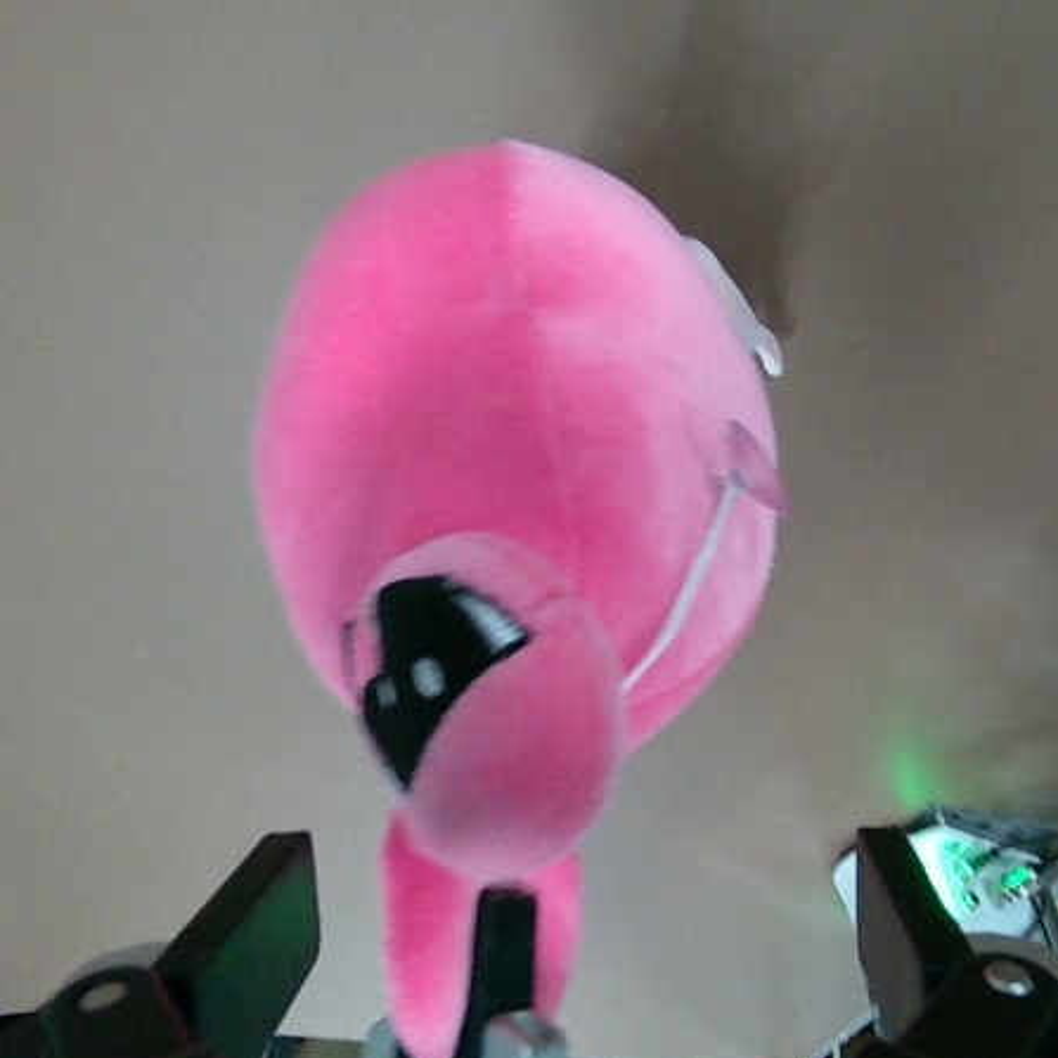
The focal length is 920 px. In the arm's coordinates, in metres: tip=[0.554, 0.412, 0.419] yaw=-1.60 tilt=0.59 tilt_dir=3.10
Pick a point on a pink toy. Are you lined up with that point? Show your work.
Pink toy: pixel (517, 429)
Where the gripper would land: (606, 426)
Gap right in the image ≈ -0.026 m
Gap up in the image ≈ -0.001 m
Image right, in the arm's axes = (cos(yaw), sin(yaw)) = (cos(-1.60), sin(-1.60)) = (-0.029, -1.000)
Image up, in the arm's axes = (-sin(yaw), cos(yaw)) = (1.000, -0.029)
Move = gap right × image right + gap up × image up = -0.026 × (-0.029, -1.000) + (-0.001) × (1.000, -0.029) = (0.000, 0.026) m
Goal = tip + move = (0.554, 0.412) + (0.000, 0.026) = (0.554, 0.438) m
Distance to move = √(0.000² + 0.026²) = 0.026 m
Lined up (within 0.02 m)? 0.026 ≥ 0.02, so no
